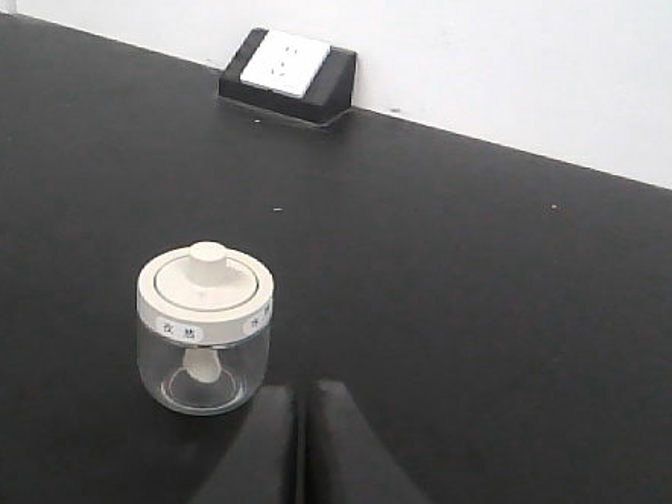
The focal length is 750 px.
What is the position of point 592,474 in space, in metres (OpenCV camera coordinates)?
(0.151, 0.132, 0.459)

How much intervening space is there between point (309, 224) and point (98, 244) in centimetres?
18.5

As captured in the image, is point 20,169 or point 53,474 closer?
point 53,474

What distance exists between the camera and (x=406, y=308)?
58.1 cm

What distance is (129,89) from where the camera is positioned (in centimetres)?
90.8

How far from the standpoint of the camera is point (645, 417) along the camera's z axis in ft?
1.67

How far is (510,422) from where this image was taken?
1.597ft

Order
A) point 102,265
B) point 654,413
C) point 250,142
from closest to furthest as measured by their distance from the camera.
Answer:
point 654,413 < point 102,265 < point 250,142

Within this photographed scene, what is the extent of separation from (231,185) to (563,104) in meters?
0.38

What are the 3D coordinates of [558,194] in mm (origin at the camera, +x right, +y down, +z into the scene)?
(228, -60, 790)

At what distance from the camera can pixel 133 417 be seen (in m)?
0.45

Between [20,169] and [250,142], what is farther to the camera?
[250,142]

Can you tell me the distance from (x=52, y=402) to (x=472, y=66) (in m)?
0.61

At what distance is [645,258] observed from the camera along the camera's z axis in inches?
27.37

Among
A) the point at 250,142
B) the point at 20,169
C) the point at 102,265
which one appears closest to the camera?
the point at 102,265

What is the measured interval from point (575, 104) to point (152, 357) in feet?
1.94

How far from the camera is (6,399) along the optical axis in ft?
1.46

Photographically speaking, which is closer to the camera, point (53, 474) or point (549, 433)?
point (53, 474)

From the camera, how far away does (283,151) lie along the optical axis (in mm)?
804

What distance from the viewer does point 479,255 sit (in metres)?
0.67

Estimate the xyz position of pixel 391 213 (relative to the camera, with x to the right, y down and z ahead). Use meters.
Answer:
(0.052, -0.036, 0.712)

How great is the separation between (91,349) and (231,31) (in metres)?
0.60

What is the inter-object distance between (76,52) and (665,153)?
73.7cm
